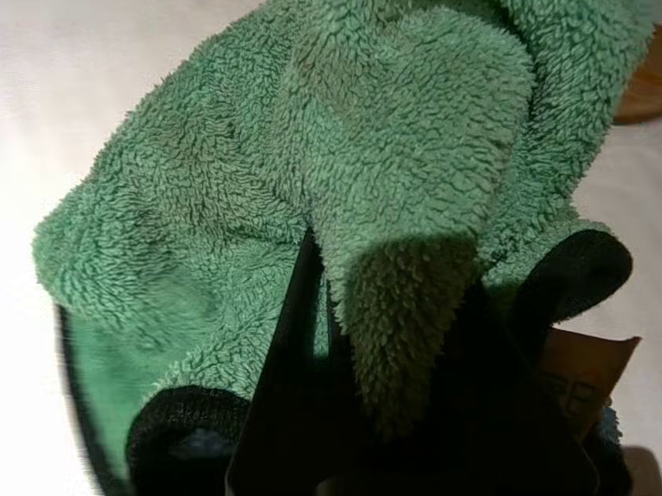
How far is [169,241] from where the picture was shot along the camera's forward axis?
0.12 m

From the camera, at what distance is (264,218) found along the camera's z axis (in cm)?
11.0

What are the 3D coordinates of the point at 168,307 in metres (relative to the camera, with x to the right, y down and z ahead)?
(-0.039, 0.014, 0.120)

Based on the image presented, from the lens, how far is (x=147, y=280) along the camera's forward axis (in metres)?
0.12

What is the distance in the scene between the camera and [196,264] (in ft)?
0.38

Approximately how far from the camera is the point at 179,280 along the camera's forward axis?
118mm

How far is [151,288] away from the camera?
118mm

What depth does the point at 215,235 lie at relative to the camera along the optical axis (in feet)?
0.37

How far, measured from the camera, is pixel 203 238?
114mm

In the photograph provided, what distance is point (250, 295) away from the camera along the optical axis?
115mm
